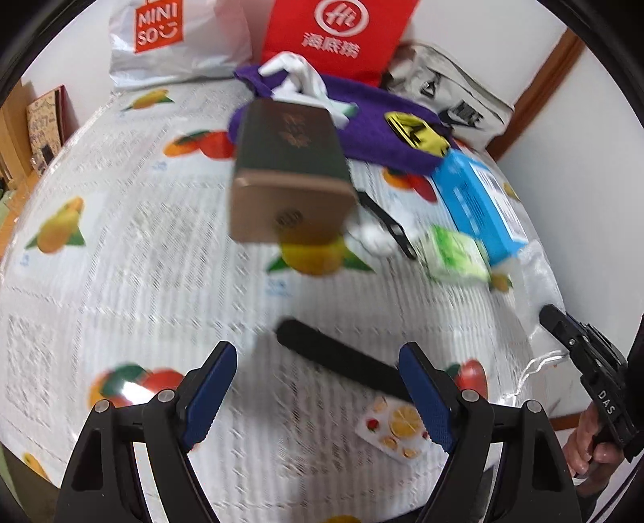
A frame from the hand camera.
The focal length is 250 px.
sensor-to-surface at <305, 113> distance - 18 cm
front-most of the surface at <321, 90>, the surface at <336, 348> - The surface at <336, 348>
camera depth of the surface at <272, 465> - 11 cm
